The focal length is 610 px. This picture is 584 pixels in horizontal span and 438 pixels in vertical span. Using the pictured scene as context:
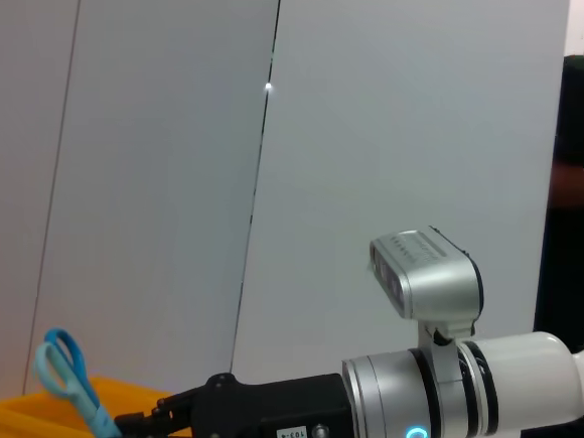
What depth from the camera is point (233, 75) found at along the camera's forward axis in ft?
2.730

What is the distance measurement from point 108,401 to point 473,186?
52.7 cm

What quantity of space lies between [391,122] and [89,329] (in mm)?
497

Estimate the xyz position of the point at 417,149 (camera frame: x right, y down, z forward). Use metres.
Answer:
(0.174, -0.097, 0.856)

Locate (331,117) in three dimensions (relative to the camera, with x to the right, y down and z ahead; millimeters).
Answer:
(58, -149, 900)

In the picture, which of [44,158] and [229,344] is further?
[229,344]

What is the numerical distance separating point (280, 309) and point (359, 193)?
0.205 metres

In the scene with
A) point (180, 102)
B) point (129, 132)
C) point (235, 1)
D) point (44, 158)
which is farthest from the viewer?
point (235, 1)

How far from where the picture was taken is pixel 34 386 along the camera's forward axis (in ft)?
1.782

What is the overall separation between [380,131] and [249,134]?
0.189 m

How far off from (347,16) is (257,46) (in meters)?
0.141

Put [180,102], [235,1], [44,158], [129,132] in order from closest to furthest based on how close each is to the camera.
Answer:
[44,158] < [129,132] < [180,102] < [235,1]

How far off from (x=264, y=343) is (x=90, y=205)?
398 millimetres

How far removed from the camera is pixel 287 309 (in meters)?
0.895

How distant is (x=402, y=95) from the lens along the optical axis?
87.0cm

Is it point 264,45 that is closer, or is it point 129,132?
point 129,132

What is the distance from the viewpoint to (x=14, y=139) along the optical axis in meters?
0.499

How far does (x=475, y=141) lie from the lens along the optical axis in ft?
2.730

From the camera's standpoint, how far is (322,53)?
2.998ft

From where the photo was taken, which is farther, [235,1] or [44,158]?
[235,1]

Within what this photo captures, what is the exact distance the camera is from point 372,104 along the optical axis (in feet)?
2.896

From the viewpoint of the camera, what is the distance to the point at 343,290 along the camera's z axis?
0.870 meters

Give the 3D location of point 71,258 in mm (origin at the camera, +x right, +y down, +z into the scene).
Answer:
(-205, 37, 575)
